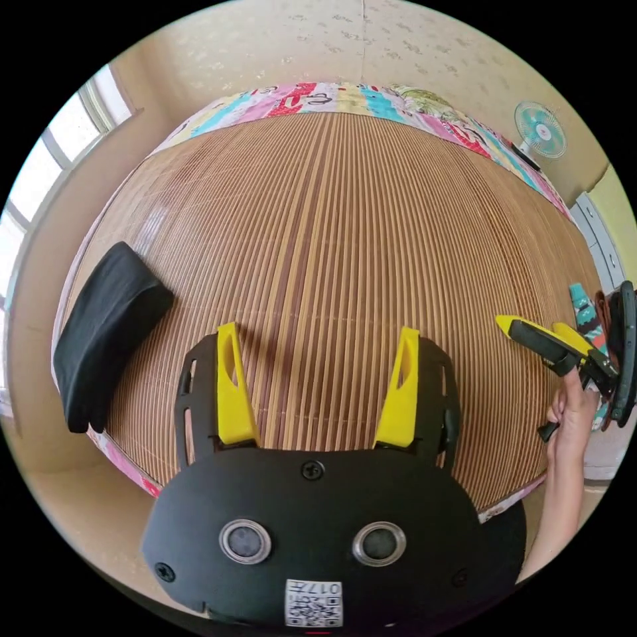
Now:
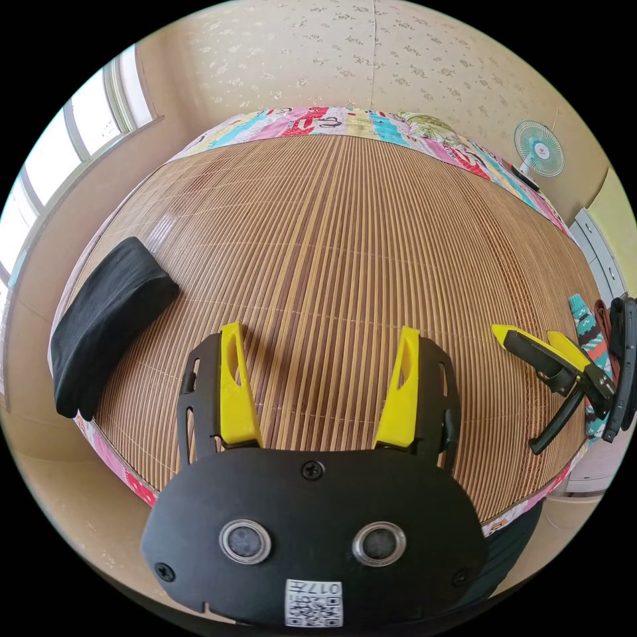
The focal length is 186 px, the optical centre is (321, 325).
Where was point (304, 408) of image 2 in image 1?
[308, 411]
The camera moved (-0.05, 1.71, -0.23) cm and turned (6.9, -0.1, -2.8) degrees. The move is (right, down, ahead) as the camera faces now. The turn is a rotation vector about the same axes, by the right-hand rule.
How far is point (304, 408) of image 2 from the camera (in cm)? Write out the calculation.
In image 1: (308, 411)
Lens distortion: small
Without the rotation = (308, 411) rotated by (-6.9, 0.1, 2.8) degrees = (302, 439)
Disparity in y = 439 - 408 = 31 px
Pixels from centre = 439 - 325 = 114 px
Depth = (focal length * move down - pixels from centre * move ahead) / disparity = (186 * 1.71 - 114 * (-0.23)) / 31 = (318.06 - (-26.22)) / 31 = 344.28 / 31 = 11.1 cm
